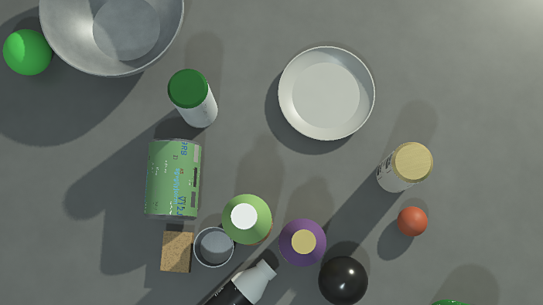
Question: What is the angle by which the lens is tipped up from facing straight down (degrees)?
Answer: 9 degrees

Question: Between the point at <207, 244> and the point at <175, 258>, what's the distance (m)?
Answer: 0.051 m

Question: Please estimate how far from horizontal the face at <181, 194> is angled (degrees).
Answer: 30 degrees

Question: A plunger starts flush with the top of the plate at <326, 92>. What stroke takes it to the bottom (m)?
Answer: 0.015 m

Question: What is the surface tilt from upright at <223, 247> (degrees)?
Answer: 90 degrees

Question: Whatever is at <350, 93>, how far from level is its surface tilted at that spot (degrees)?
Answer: 0 degrees

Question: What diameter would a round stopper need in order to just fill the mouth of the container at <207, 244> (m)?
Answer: 0.053 m

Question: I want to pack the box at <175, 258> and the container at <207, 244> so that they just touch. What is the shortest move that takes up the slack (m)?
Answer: 0.006 m

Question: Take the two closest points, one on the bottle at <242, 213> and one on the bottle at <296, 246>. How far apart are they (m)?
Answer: 0.014 m

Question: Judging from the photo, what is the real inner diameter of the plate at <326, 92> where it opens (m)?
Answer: 0.139 m

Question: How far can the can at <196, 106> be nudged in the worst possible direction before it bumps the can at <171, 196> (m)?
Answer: 0.029 m

